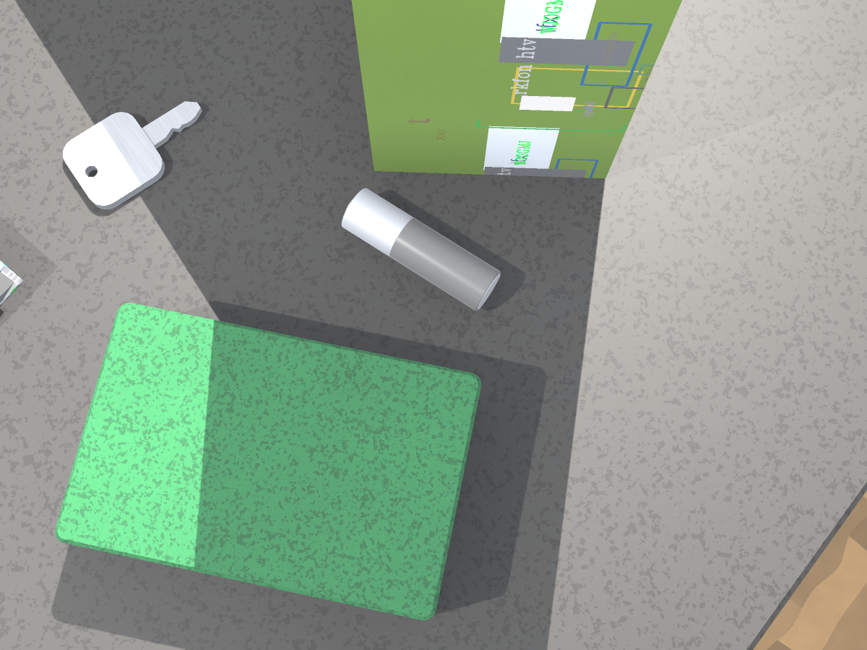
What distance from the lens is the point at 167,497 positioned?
0.987 ft

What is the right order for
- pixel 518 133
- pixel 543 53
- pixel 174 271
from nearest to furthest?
pixel 543 53 → pixel 518 133 → pixel 174 271

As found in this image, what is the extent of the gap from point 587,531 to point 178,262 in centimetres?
15.1

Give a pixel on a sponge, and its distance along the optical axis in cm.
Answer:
(272, 461), 30.3 cm

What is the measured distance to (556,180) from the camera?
0.353 meters

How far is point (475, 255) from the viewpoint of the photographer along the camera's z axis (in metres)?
0.347

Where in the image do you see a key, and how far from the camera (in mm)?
(123,154), 350 mm

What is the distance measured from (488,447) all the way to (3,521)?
146mm

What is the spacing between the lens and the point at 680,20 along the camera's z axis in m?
0.366

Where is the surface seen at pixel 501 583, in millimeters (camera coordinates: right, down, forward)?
(20, 76, 324)

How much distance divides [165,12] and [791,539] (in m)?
0.260

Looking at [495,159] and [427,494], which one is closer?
[427,494]

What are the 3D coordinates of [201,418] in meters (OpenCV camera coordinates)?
(-0.064, 0.026, 0.306)

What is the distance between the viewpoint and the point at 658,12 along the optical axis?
25.1 cm

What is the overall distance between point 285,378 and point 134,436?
44 millimetres

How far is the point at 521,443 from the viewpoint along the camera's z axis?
0.333m

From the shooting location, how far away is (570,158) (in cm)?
33.7

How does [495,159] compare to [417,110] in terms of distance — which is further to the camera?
[495,159]

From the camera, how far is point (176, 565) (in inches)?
11.70
